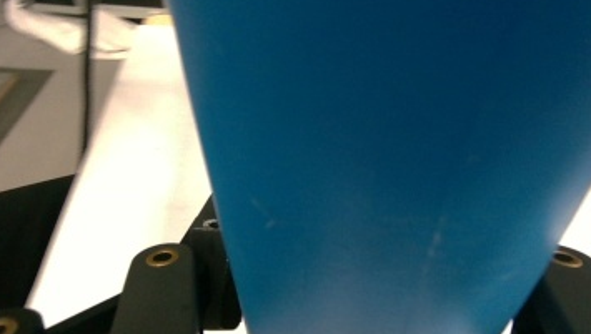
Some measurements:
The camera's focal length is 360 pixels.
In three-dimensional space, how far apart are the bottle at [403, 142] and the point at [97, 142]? The distance is about 0.378 m.
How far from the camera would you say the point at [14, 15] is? Close to 1.770 m.
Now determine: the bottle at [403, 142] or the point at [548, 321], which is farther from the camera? The point at [548, 321] is the more distant one.
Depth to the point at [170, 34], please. I'd estimate 0.534 m.
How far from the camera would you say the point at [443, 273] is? The camera is 0.052 m from the point at [443, 273].
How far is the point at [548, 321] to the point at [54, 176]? Looks like 1.346 m.
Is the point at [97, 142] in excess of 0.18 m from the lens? yes
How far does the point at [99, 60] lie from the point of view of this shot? About 1.674 m.
